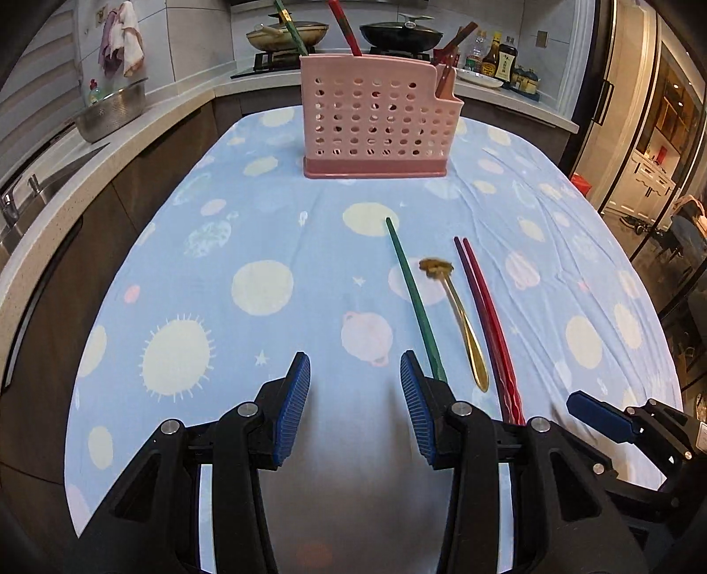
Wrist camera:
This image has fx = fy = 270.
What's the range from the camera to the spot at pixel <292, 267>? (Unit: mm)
That's 213 mm.
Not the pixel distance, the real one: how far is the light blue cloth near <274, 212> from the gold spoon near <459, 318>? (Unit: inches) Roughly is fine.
approx 8 in
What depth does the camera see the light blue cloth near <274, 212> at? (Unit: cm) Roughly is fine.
About 26 cm.
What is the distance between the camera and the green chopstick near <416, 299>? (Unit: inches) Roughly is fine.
I'd estimate 8 in.
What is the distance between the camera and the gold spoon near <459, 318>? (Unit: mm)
Somewhere near 190 mm.
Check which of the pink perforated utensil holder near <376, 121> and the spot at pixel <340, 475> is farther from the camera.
I'd go with the pink perforated utensil holder near <376, 121>.
